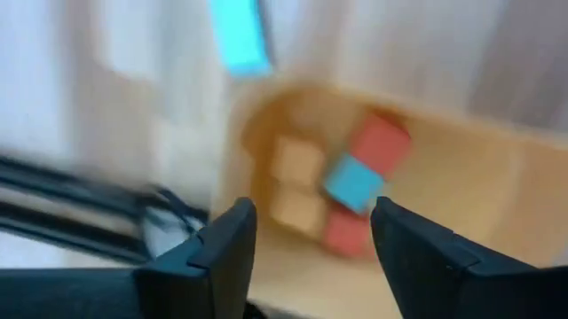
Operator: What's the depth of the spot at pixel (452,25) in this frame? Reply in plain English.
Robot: Around 0.181 m.
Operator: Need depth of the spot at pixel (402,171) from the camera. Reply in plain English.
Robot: It's roughly 0.225 m from the lens.
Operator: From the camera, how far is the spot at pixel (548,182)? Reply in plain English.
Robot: Its depth is about 0.211 m.
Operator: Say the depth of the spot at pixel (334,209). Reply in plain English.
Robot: The camera is 0.220 m from the spot at pixel (334,209).
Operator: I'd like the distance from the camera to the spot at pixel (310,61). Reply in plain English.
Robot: 0.202 m from the camera.
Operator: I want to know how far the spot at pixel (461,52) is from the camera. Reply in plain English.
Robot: Depth: 0.186 m.
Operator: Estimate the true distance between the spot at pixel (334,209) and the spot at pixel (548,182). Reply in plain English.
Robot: Estimated: 0.160 m.
